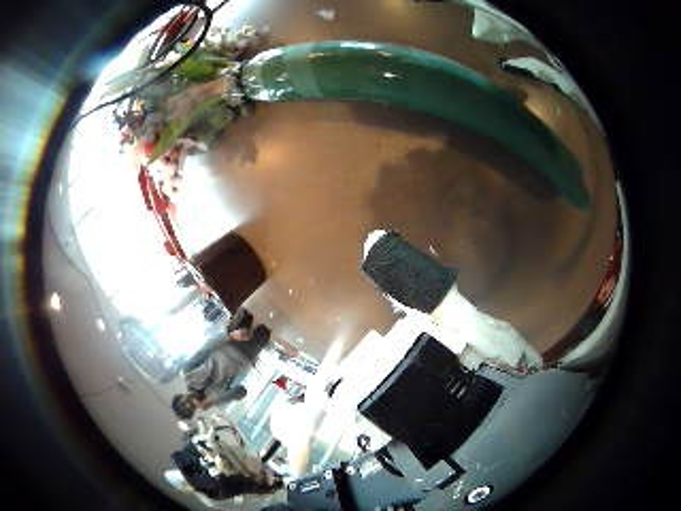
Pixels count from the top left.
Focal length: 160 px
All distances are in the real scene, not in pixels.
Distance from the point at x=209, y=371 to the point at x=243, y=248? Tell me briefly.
The distance is about 120.1 cm.
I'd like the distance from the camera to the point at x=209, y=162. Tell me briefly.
Roughly 18.6 cm.
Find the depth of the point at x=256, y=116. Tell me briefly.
I'd say 11.7 cm.
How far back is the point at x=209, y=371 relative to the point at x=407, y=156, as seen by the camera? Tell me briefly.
That's about 65.1 cm.
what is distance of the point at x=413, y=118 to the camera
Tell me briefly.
Estimated at 7.6 cm.
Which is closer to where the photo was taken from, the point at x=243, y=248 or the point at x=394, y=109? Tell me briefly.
It's the point at x=394, y=109.
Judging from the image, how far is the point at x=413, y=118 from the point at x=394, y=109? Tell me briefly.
Roughly 1.4 cm.
